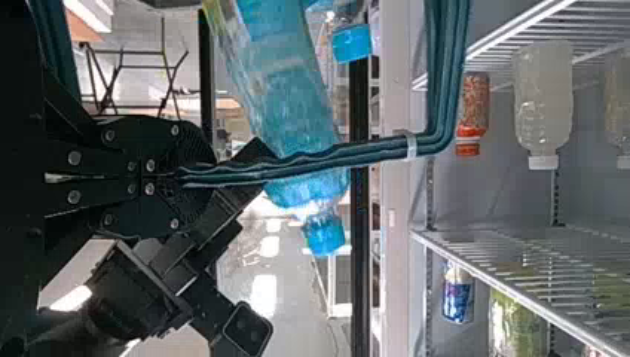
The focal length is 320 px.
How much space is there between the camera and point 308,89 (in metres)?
0.183

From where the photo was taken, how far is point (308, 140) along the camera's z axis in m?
0.183

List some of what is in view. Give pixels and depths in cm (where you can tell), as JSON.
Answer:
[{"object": "held bottle", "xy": [287, 95], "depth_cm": 18.1}, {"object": "teal handle", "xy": [335, 153]}]
